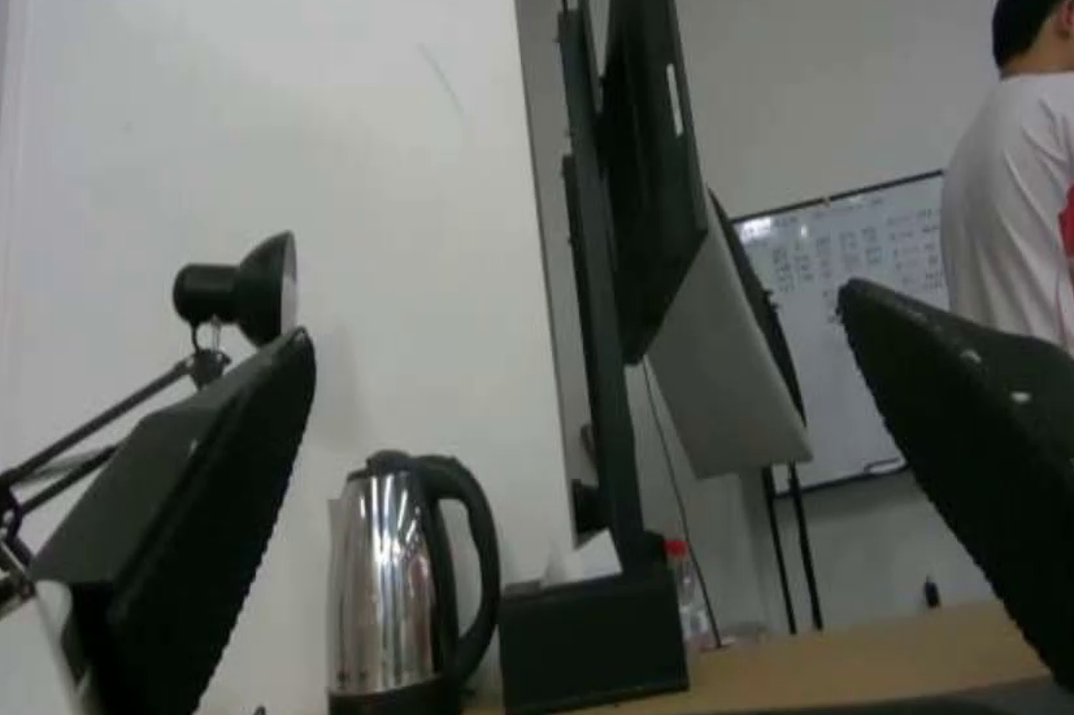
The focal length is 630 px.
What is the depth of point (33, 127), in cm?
93.7
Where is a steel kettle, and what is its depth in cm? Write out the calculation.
Location: (401, 661)
Edge pixels: (329, 589), (499, 589)
Apparent size = 499 - 329 = 170 px
Real size ≈ 19.4 cm
Depth = focal length × real size / apparent size = 630 × 19.4 / 170 = 71.9 cm
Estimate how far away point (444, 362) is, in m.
0.88
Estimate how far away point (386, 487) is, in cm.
73.8
